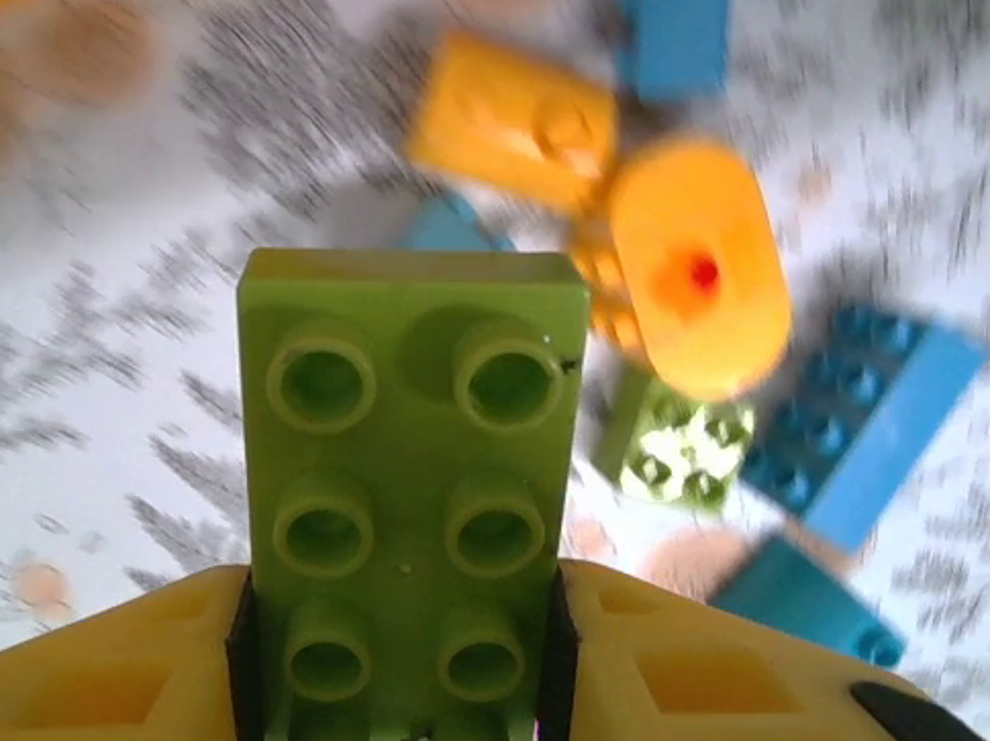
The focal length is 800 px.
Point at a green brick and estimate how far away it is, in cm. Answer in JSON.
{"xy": [411, 378], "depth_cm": 7.2}
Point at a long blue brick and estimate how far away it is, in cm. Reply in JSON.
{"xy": [888, 378], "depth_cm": 20.2}
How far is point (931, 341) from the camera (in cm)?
19.9
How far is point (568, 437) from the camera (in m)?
0.075
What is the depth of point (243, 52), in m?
0.203
